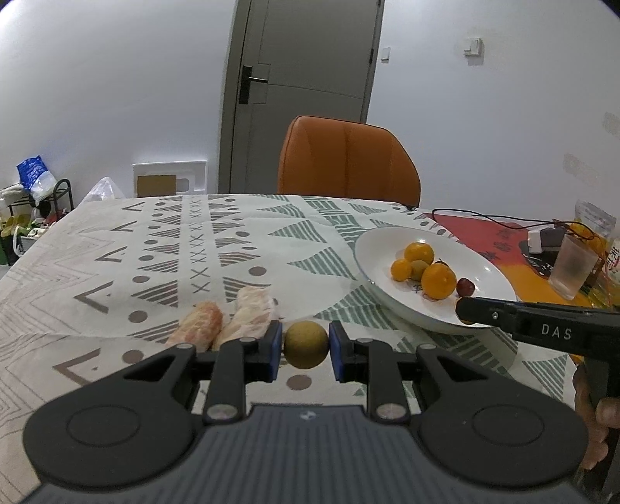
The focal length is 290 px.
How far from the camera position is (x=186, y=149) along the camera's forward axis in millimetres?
1481

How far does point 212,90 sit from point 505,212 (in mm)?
1544

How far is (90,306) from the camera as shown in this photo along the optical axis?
0.215 metres

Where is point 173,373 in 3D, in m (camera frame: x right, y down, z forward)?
(-0.039, 0.033, 0.073)

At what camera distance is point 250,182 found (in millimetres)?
1693

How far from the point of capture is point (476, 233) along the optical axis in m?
0.566

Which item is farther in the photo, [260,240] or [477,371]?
[260,240]

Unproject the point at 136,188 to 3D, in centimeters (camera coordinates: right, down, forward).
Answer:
(-99.4, -41.2, 143.6)

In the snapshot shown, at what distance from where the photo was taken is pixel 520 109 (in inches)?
26.77

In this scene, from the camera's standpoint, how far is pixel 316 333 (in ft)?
0.424

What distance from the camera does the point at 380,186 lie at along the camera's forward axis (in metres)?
0.876

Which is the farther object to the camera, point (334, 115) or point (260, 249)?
point (334, 115)

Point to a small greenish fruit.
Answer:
(305,345)

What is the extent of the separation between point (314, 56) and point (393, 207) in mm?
1359

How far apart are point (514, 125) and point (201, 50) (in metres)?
1.549

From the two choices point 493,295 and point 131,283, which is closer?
point 131,283

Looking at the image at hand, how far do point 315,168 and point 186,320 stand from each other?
2.057 ft

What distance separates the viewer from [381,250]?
355 mm
